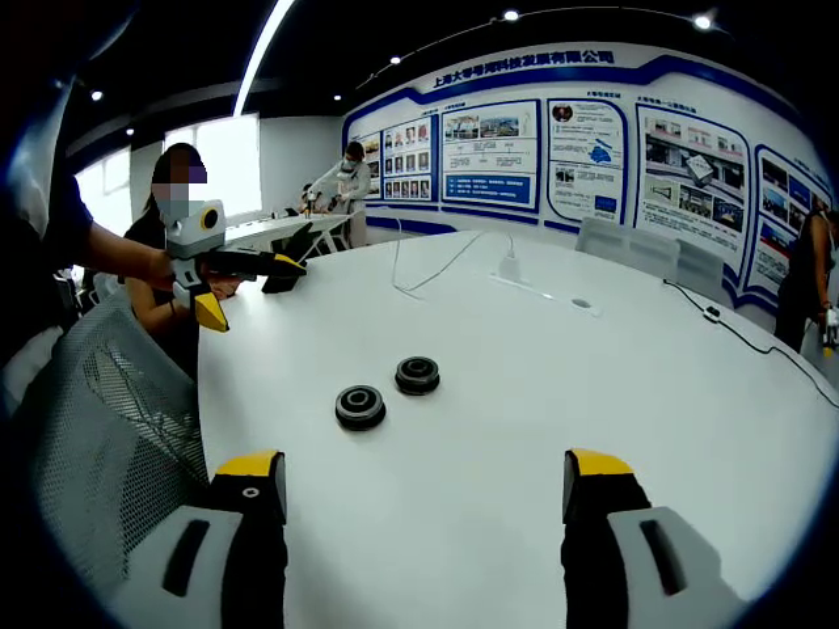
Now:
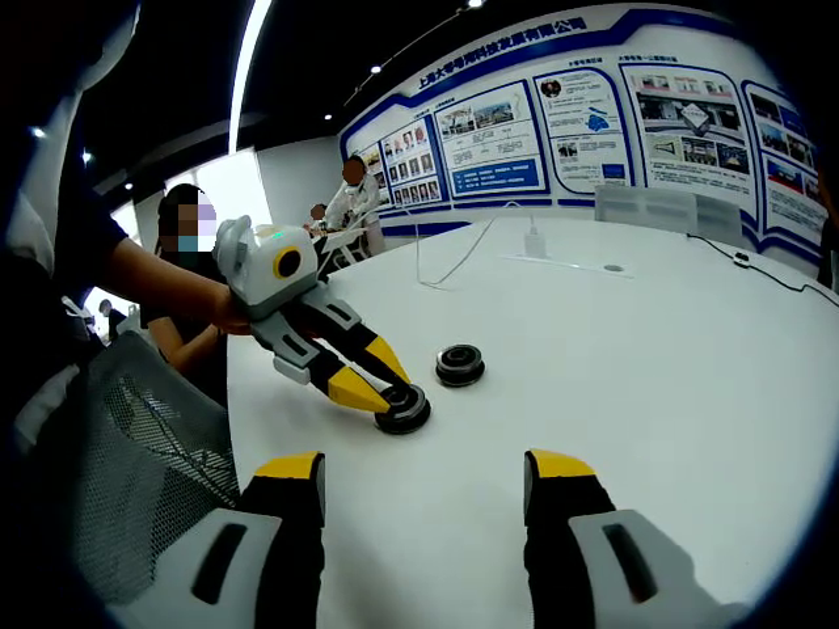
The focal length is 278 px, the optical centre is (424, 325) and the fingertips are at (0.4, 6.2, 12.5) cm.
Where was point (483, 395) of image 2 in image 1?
[436, 405]
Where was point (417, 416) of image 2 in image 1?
[374, 417]
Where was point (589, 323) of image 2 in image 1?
[545, 354]
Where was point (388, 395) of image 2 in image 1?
[349, 394]
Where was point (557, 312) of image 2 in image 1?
[518, 339]
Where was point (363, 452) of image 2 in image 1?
[322, 445]
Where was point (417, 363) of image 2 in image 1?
[378, 367]
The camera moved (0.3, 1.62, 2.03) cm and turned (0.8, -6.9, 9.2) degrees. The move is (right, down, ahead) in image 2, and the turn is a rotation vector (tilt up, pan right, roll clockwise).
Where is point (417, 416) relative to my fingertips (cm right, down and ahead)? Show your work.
Same point in image 1: (374, 417)
Lens distortion: too large to triangulate
Depth ~ 19.7 cm
Right of the camera ~ -0.5 cm
Down from the camera ~ 6.7 cm
From the fingertips = (right, down, depth) - fingertips = (-0.5, 6.7, 19.7) - (0.4, 6.2, 12.5) = (-0.9, 0.5, 7.2) cm
If I closed now, would that point be between the fingertips? no
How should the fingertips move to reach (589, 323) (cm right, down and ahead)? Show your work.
Same point in image 1: (545, 354)
Lens distortion: too large to triangulate
Depth ~ 28.3 cm
Right of the camera ~ 19.1 cm
Down from the camera ~ -0.2 cm
From the fingertips = (right, down, depth) - fingertips = (19.1, -0.2, 28.3) - (0.4, 6.2, 12.5) = (18.7, -6.4, 15.8) cm
If I closed now, would that point be between the fingertips? no
